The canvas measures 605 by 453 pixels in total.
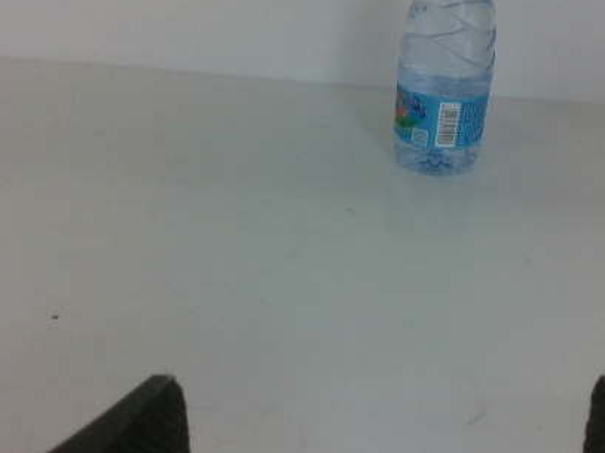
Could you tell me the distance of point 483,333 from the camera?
335 mm

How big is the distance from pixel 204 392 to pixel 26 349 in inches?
3.53

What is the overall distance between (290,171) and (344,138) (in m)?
0.069

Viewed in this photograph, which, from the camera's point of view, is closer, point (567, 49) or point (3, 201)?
point (3, 201)

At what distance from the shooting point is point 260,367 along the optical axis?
1.027ft

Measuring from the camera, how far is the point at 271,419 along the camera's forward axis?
286mm

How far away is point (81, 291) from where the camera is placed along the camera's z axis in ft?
1.180

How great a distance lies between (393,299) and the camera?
0.357 meters

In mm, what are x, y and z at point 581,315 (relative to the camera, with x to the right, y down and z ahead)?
(148, 47, 348)

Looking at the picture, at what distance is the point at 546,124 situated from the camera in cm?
56.9

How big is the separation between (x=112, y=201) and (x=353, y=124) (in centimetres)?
21.1

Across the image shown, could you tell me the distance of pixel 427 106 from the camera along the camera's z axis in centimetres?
45.3

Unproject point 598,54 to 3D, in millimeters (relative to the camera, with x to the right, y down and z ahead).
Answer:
(259, -151, 580)

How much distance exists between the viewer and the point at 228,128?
21.22 inches

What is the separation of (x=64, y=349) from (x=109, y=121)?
26.5 cm

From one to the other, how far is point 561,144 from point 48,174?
38.7cm

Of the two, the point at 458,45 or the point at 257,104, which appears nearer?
the point at 458,45

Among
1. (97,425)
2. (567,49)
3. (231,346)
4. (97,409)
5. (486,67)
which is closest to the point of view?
(97,425)

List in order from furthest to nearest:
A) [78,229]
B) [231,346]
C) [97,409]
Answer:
[78,229]
[231,346]
[97,409]

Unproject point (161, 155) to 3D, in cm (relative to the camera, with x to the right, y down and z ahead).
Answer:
(-10.2, -5.2, 49.7)

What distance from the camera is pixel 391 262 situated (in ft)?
1.271

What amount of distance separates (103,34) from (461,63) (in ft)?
1.140

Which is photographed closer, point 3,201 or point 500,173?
point 3,201
